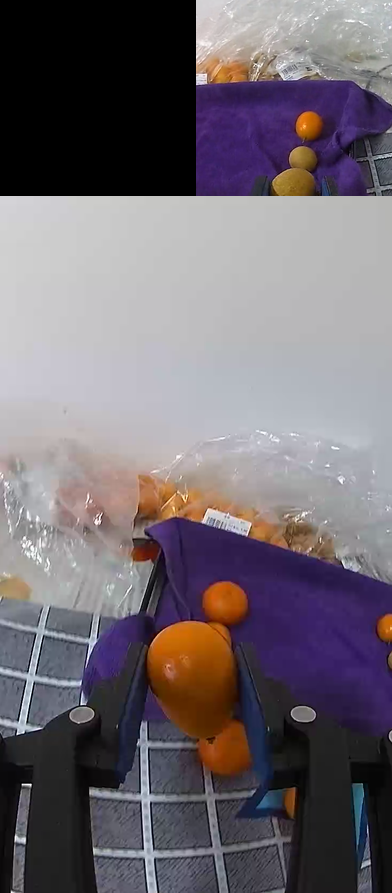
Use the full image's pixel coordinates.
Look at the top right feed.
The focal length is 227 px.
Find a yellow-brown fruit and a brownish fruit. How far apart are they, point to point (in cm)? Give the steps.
Yellow-brown fruit: pixel (293, 190), depth: about 10.5 cm
Brownish fruit: pixel (303, 158), depth: about 21.4 cm
Offset in the image plane: about 0.8 cm
Depth offset = 21.4 - 10.5 = 10.9 cm
Total distance = sqrt(offset in the image plane^2 + depth offset^2) = sqrt(0.8^2 + 10.9^2) = 10.9 cm
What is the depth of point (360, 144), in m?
0.247
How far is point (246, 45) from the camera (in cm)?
37.5
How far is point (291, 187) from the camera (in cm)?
10.5
